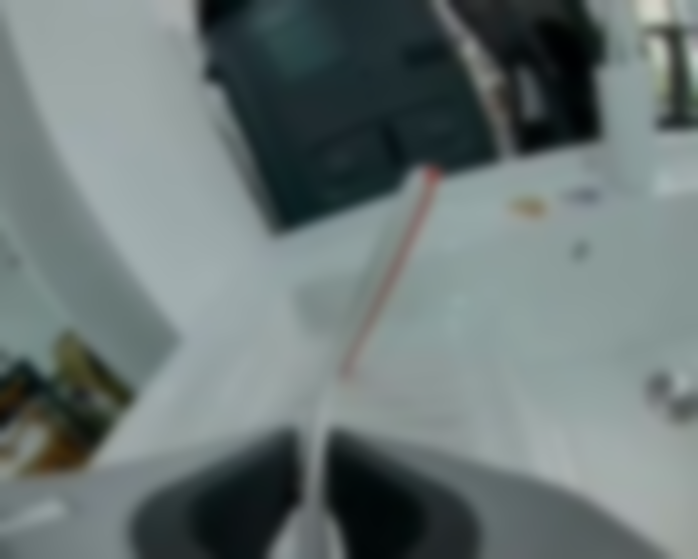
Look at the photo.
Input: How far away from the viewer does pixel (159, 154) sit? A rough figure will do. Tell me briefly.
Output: It's roughly 22cm from the lens.
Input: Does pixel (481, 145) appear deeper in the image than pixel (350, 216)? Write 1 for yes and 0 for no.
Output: 1
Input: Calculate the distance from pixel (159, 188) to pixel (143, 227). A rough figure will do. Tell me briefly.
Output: Around 5cm.
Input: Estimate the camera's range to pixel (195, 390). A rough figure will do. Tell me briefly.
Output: Estimated at 16cm.
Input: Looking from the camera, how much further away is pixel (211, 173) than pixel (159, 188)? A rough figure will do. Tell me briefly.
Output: Around 8cm, I think.
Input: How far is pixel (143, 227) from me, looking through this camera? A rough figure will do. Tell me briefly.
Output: Pixel (143, 227) sits about 19cm away.
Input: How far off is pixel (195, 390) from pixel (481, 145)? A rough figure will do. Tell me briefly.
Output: Approximately 69cm.
